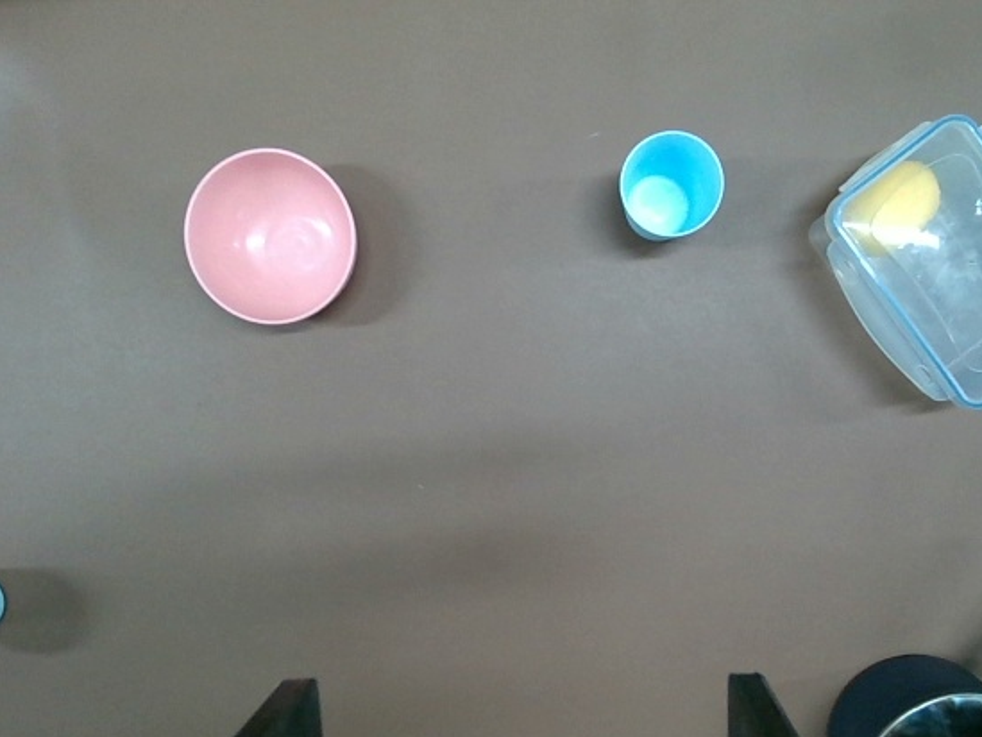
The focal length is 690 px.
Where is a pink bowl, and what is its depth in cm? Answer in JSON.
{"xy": [269, 224], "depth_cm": 57.2}
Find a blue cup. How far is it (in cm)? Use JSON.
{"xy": [669, 174], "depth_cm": 57.6}
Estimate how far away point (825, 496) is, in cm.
61.7
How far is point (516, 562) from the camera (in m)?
0.621
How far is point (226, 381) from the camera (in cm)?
60.4
